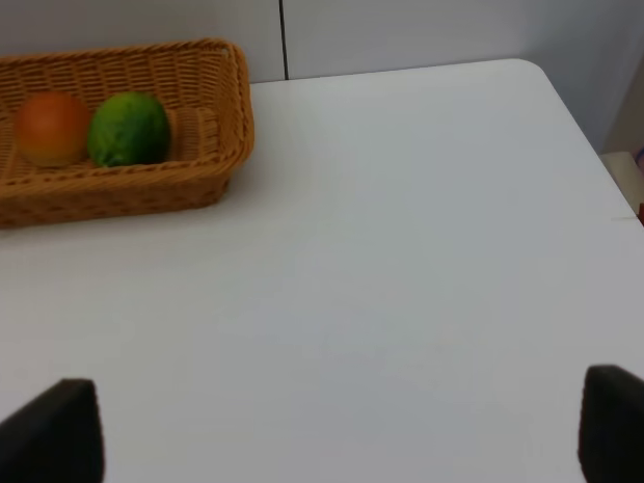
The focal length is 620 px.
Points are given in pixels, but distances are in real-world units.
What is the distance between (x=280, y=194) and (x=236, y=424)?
0.21 meters

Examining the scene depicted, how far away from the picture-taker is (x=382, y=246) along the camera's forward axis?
1.590ft

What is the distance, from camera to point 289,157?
1.857 feet

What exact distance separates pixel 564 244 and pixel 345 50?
299 mm

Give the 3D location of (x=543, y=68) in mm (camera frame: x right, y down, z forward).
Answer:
(239, -187, 684)

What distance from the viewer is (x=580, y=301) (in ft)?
1.45

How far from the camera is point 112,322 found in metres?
0.44

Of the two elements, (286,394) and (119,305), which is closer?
(286,394)

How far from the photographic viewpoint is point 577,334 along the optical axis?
0.42m

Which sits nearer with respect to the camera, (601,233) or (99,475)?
(99,475)

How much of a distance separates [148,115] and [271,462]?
0.995 ft

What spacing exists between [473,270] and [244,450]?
0.21 m

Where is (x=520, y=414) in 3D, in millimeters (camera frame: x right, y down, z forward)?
(121, 105, 383)

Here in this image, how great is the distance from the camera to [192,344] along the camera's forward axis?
42.6cm

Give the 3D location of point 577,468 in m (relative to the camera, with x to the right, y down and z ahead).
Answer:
(0.145, 0.129, 0.359)

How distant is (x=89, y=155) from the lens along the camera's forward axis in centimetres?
56.1

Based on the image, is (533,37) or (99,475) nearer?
(99,475)

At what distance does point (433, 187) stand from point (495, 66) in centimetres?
20.7

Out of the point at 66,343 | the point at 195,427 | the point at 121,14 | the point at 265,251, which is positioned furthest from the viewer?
the point at 121,14

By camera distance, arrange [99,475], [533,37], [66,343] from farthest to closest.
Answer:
[533,37] → [66,343] → [99,475]

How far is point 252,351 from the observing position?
1.380 ft

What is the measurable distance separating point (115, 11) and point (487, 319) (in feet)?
1.41

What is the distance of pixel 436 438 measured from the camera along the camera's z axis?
1.227 feet
